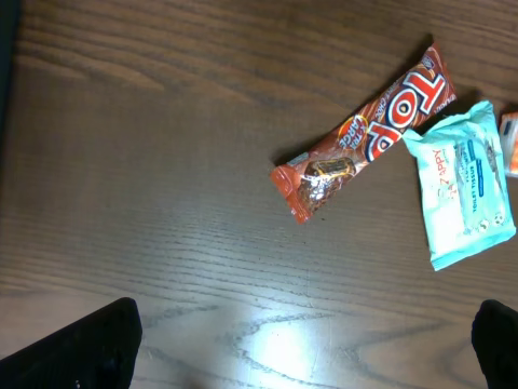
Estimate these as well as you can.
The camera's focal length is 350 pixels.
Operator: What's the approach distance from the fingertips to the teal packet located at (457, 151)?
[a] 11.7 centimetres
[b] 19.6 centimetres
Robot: [b]
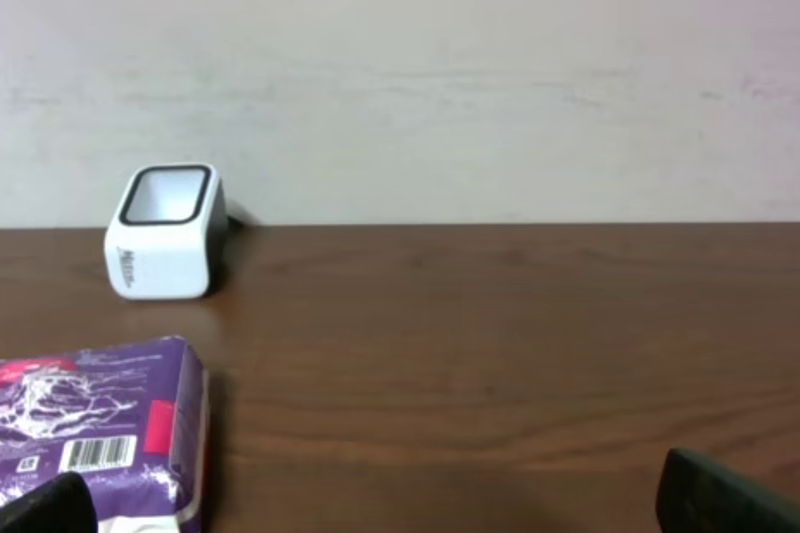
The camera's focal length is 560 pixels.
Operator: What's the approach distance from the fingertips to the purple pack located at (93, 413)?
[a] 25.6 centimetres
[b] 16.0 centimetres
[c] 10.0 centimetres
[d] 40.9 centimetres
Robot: [b]
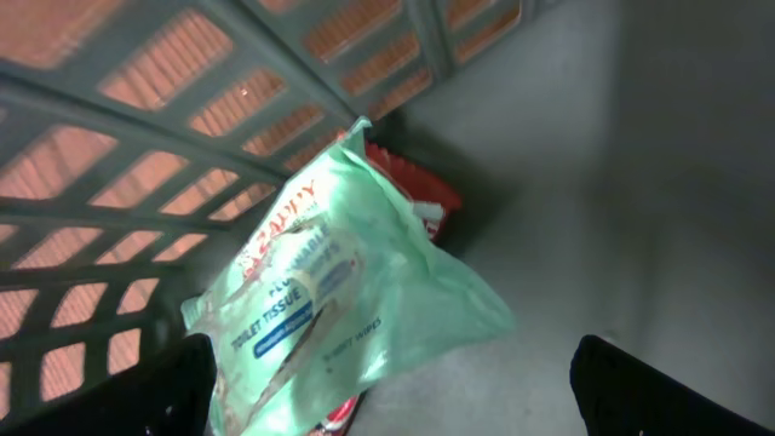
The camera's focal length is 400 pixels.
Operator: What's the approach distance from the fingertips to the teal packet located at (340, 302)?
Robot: 1.6 centimetres.
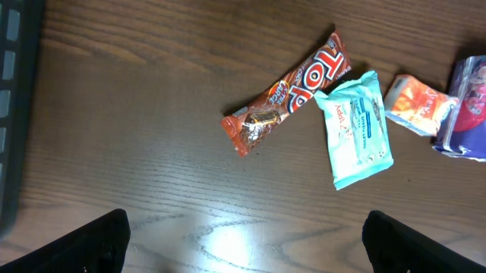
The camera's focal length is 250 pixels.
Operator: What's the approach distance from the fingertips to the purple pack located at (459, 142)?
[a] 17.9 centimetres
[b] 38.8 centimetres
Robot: [a]
